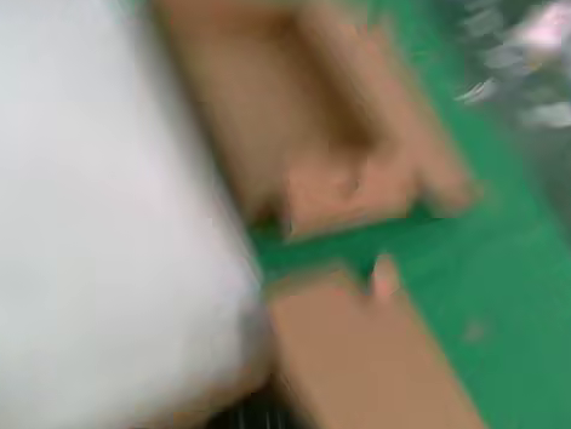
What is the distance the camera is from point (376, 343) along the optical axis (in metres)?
0.393

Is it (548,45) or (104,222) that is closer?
(104,222)

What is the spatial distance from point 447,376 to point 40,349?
350 millimetres

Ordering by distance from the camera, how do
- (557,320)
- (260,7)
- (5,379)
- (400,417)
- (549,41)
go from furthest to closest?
(549,41) > (557,320) > (260,7) > (400,417) > (5,379)

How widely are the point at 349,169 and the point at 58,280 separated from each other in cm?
25.2

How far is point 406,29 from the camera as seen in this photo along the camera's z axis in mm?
820

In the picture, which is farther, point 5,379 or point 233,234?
point 233,234

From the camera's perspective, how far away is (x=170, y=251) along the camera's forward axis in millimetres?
343

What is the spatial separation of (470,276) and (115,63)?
1.443ft

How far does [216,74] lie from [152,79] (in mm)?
75

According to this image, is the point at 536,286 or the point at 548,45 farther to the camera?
the point at 548,45

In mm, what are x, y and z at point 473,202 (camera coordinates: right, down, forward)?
(256, -15, 644)

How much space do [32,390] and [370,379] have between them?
231mm

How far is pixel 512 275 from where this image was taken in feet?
1.979

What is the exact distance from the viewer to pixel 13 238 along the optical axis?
28.7 centimetres

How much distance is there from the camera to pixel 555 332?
23.13 inches

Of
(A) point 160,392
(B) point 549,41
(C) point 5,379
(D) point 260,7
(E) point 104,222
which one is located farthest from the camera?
(B) point 549,41

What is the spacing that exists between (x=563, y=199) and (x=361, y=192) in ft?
9.669

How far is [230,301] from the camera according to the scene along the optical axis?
13.73 inches

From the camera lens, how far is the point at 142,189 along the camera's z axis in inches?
14.19

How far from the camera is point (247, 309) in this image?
1.157 feet

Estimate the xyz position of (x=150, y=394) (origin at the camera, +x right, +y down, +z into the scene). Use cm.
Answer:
(-8.1, 10.8, 28.0)

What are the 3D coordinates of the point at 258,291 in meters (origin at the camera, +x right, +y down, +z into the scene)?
(-0.021, 0.061, 0.371)
